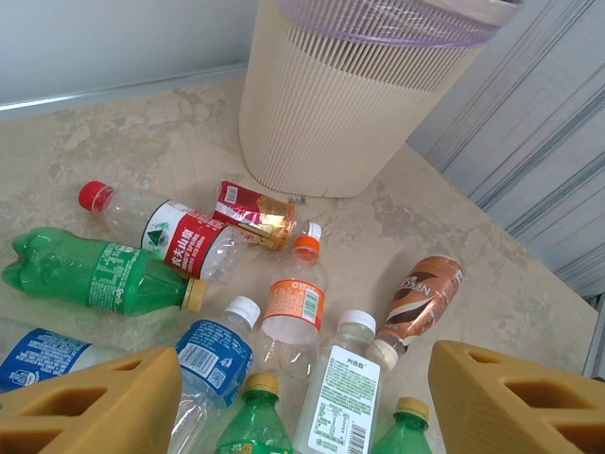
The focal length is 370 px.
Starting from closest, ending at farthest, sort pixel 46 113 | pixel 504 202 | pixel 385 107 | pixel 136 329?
pixel 136 329 → pixel 385 107 → pixel 46 113 → pixel 504 202

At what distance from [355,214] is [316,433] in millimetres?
314

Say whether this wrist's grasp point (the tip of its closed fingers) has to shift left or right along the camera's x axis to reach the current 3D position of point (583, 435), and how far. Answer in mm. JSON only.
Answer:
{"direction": "right", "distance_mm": 44}

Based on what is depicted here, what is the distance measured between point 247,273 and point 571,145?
570mm

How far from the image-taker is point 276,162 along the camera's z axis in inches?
18.76

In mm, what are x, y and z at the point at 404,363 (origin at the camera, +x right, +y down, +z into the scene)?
(120, 158, 418)

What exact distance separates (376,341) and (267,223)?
0.17 m

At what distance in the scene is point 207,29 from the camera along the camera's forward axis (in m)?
0.65

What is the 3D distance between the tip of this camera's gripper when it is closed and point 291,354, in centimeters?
24.5

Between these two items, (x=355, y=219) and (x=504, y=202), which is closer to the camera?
(x=355, y=219)

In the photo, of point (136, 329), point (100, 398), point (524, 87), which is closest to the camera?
point (100, 398)

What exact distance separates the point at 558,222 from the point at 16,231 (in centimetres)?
80.2

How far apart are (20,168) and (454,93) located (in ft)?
2.27

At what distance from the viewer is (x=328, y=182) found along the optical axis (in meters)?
0.51

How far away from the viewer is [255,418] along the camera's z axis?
0.30 meters

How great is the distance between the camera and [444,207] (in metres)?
0.63

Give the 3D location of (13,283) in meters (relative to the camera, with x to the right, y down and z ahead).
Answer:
(-0.237, 0.049, 0.303)

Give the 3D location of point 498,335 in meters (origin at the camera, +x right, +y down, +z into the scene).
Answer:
(0.272, 0.150, 0.496)

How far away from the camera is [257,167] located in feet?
1.65

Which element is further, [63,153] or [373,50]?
[63,153]

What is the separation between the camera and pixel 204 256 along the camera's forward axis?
34.3cm

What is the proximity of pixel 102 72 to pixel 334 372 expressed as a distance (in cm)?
56.2

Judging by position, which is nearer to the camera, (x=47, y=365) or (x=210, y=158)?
(x=47, y=365)

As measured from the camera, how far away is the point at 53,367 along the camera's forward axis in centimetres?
25.4

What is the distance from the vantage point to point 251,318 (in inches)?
13.50

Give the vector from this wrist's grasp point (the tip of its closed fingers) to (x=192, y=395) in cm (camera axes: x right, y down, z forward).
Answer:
(-8.1, 9.5, 18.3)

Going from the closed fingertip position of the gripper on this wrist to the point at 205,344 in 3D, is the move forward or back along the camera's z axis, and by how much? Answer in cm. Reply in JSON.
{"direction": "forward", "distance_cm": 20.1}
